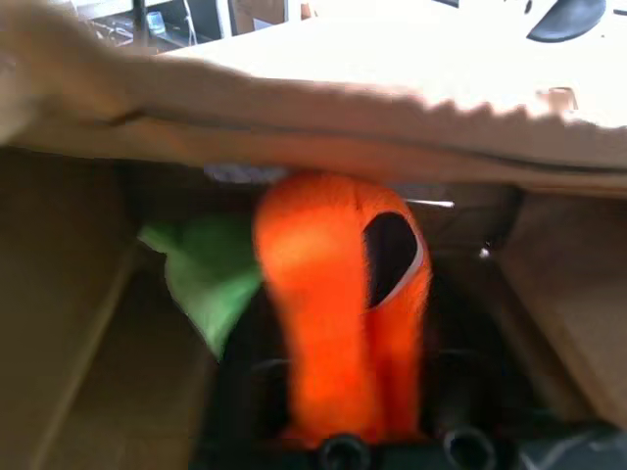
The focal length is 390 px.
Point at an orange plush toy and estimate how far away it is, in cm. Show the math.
Pixel: (343, 255)
Edges: (277, 310), (426, 302)
Size in the image = √((426 - 277)² + (310 - 302)²) = 149 px
Actual size ≈ 2.6 cm
Distance from the camera = focal length · actual size / size in the image = 390 · 2.6 / 149 = 6.8 cm
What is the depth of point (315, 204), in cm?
6.9
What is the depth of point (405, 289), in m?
0.069
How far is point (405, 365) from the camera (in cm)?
6.3
